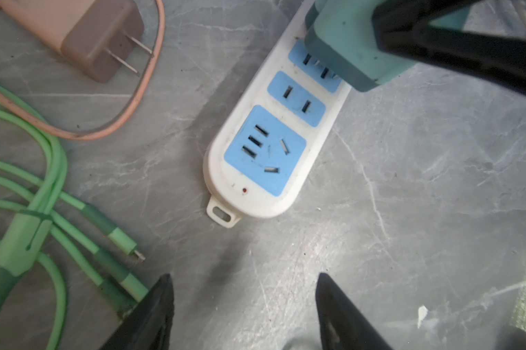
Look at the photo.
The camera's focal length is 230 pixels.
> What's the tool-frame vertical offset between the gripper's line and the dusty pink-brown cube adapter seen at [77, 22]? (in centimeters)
up 9.1
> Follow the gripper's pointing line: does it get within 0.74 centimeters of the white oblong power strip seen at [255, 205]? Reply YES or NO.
NO
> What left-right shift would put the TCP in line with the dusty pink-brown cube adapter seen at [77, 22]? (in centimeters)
left 7.9
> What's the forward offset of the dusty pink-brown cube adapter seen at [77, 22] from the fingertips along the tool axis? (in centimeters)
6.0
